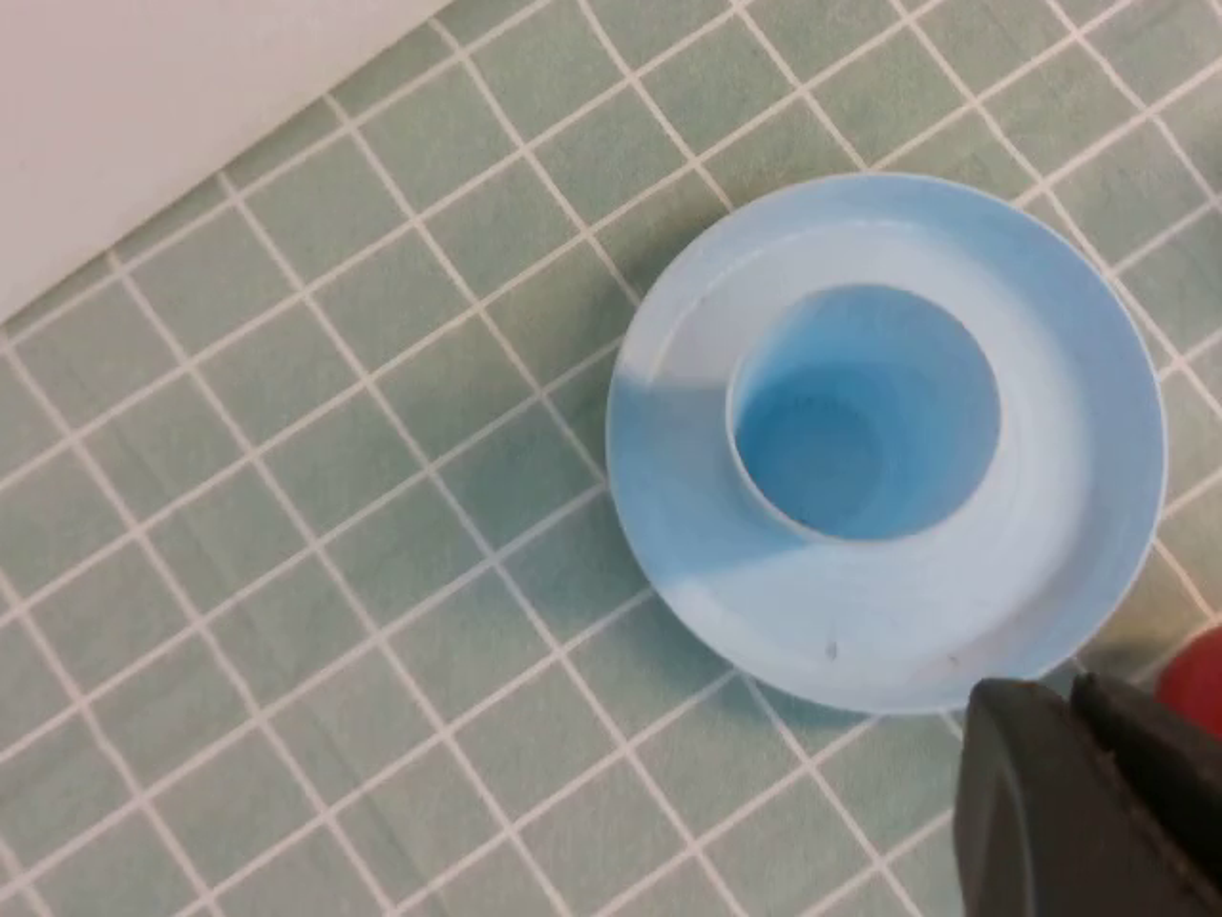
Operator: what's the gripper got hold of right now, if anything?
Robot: It doesn't appear to be holding anything.
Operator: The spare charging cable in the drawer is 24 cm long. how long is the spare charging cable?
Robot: 24 cm
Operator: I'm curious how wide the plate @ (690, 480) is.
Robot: 19.8 cm
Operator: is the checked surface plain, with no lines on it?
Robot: No, it has a grid of pale lines.
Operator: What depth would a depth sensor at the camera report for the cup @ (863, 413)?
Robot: 42.1 cm
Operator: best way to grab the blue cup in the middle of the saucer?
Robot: Pinch the cup's rim from above
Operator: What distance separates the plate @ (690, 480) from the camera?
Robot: 41.8 cm
